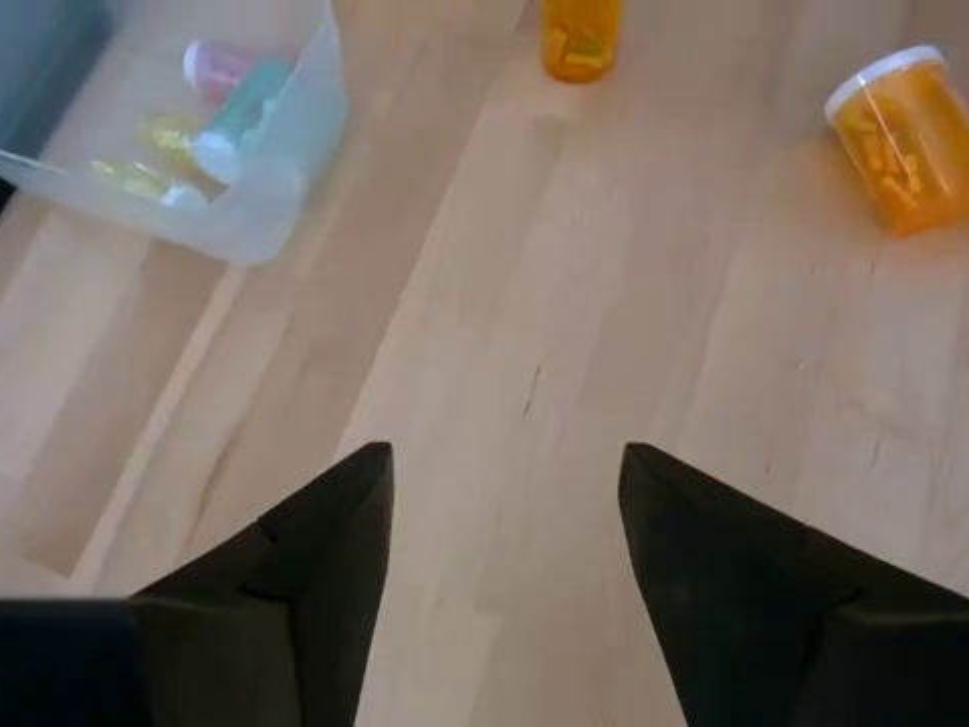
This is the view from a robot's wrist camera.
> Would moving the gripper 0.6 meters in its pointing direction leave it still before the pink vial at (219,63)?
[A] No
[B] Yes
A
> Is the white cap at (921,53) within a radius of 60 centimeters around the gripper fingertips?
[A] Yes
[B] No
A
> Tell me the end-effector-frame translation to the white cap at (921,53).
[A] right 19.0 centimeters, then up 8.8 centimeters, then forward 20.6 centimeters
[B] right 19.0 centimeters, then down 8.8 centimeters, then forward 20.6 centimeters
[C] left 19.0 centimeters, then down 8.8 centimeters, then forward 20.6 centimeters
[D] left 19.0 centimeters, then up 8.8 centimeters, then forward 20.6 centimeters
A
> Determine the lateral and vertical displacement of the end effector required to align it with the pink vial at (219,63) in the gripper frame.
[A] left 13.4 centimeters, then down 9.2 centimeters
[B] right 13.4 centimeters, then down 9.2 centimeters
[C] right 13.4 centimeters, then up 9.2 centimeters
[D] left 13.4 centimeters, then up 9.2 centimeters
D
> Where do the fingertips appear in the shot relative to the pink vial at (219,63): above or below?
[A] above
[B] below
B
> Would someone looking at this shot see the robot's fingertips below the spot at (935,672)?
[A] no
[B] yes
A
